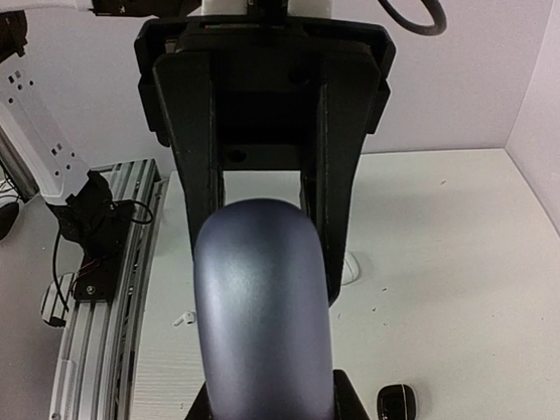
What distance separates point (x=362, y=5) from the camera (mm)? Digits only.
442
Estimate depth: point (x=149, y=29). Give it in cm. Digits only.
12.3
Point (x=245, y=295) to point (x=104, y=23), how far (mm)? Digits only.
550
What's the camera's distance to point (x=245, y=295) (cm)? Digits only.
6.7
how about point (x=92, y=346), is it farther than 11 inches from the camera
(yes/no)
Yes
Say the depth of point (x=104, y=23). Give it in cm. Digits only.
43.8
